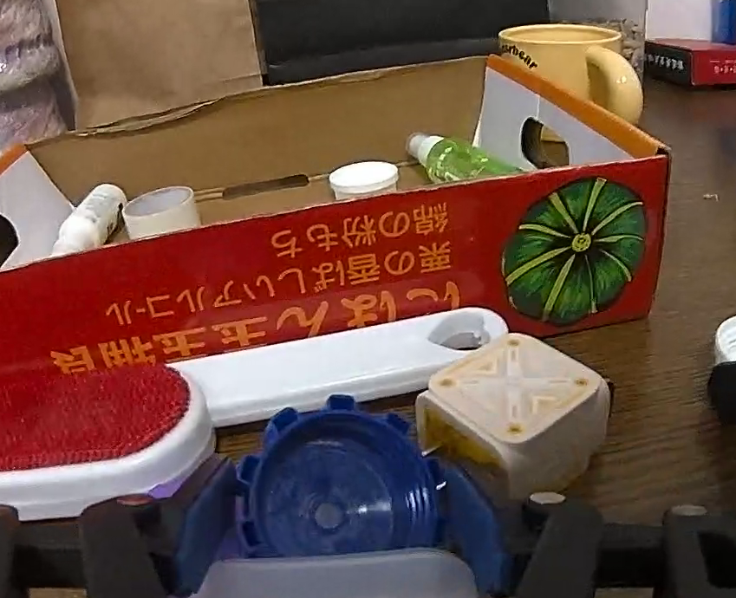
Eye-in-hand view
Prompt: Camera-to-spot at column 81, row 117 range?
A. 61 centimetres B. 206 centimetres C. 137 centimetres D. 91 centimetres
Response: A. 61 centimetres

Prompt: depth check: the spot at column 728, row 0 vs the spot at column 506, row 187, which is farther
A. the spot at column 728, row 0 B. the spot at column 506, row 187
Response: A. the spot at column 728, row 0

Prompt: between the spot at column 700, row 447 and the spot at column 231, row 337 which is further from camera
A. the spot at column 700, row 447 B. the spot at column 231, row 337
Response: B. the spot at column 231, row 337

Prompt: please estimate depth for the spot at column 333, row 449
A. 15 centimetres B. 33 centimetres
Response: A. 15 centimetres

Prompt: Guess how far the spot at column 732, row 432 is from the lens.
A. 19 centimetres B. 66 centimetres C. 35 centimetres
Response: A. 19 centimetres

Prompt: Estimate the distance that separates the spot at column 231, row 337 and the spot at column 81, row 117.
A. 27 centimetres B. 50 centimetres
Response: B. 50 centimetres

